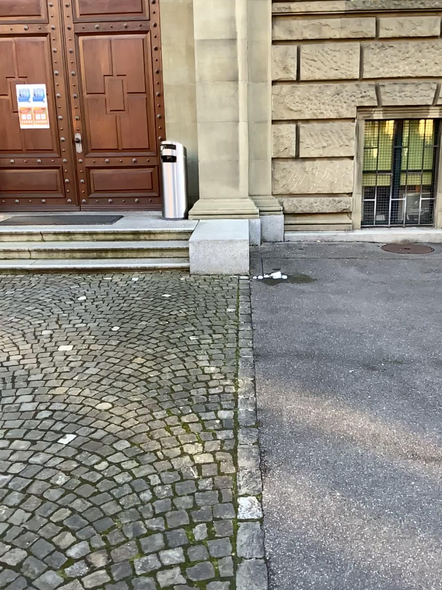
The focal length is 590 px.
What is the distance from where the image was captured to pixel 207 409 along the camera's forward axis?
349 centimetres

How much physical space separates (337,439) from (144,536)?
46.0 inches

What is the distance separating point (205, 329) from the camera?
473 cm

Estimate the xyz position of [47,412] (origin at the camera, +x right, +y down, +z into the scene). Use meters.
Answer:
(-1.02, 0.69, 3.50)

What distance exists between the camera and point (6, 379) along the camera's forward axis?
395 centimetres

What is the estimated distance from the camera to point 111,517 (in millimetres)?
2564

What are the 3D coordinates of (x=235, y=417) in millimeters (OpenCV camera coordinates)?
(83, 703, 3384)

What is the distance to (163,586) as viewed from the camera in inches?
86.4

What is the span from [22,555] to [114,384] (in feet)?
5.01

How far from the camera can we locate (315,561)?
7.49ft

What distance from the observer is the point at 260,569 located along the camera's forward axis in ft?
7.41

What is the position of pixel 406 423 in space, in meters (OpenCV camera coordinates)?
(1.03, 0.71, 3.27)

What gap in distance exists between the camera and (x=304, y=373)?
155 inches

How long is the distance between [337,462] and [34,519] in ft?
4.69

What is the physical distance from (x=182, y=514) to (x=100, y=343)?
2.18 m

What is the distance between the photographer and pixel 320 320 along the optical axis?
4904 millimetres
